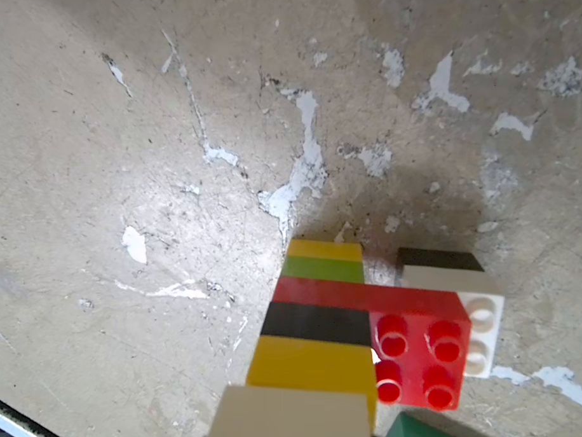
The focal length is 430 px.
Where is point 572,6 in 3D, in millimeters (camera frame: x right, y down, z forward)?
(102, -72, 158)

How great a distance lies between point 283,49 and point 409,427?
17.1cm

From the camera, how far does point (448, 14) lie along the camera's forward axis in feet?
0.535

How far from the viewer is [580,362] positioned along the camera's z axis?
196 mm

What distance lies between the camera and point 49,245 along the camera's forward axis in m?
0.209

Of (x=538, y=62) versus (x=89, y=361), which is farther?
(x=89, y=361)

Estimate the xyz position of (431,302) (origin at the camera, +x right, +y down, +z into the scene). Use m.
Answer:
(0.046, 0.026, 0.143)

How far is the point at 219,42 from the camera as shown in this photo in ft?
0.572

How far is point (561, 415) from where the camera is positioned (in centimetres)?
20.4

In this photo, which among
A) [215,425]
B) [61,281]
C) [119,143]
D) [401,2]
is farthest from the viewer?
[61,281]

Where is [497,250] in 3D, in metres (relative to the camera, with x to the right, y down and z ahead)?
(0.088, 0.013, 0.186)

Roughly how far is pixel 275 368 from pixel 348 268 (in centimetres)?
6.3

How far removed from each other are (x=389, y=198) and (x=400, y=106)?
3.5 centimetres

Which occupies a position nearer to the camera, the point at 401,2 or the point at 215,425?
the point at 215,425

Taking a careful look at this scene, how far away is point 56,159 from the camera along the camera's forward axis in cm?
19.6

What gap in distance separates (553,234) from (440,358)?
0.086 m

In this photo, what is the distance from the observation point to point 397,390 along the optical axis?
139 millimetres

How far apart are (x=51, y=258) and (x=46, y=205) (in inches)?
1.02

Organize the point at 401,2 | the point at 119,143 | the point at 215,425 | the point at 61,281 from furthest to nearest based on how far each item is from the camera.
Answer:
1. the point at 61,281
2. the point at 119,143
3. the point at 401,2
4. the point at 215,425

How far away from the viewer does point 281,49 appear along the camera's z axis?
17.2cm

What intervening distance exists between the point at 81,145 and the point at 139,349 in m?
0.099

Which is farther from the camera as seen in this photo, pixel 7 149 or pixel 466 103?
pixel 7 149

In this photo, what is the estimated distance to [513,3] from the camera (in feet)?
0.524
